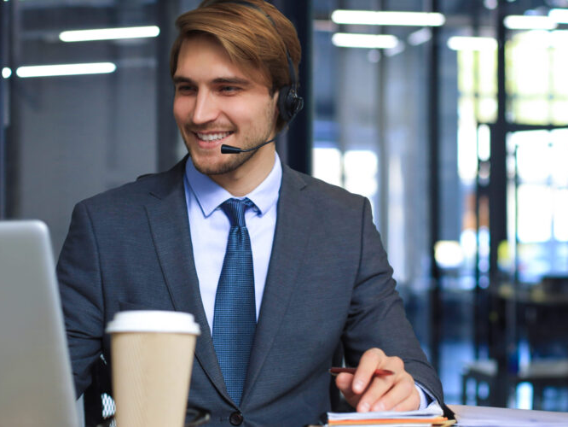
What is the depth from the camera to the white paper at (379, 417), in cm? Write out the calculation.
Edge pixels: (326, 423), (443, 413)
Physical size across the view ≈ 15.0 cm
Size in pixels = √((443 − 326)² + (423 − 413)²) = 117 px
Focal length ≈ 700 px
Distance = focal length × physical size ÷ size in pixels = 700 × 15.0 ÷ 117 = 89.7 cm
